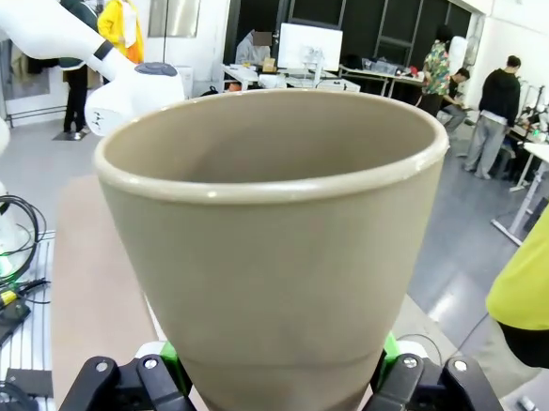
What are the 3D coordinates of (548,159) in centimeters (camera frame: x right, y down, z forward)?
(223.7, -38.9, 212.4)

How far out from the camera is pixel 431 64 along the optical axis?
3.254 metres

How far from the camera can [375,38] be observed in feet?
15.532

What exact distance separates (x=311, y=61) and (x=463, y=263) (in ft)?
7.314

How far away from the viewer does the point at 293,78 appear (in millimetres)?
3255

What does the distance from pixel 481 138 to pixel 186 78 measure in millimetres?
3758

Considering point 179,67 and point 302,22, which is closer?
point 302,22

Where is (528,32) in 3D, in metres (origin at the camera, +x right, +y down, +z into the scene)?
(4.096, -2.851, 3.875)

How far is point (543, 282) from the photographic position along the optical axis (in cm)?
51.6

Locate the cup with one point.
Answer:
(271, 259)

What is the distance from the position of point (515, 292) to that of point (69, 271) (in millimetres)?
963

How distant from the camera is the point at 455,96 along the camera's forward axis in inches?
201.35

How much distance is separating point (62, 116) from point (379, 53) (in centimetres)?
468.3

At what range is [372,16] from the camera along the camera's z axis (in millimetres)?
4495

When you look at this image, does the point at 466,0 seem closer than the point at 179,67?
No

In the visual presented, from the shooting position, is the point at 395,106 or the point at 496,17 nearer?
the point at 395,106

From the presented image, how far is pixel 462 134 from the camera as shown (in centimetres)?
527.9

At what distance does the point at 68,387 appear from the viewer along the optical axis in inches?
16.11
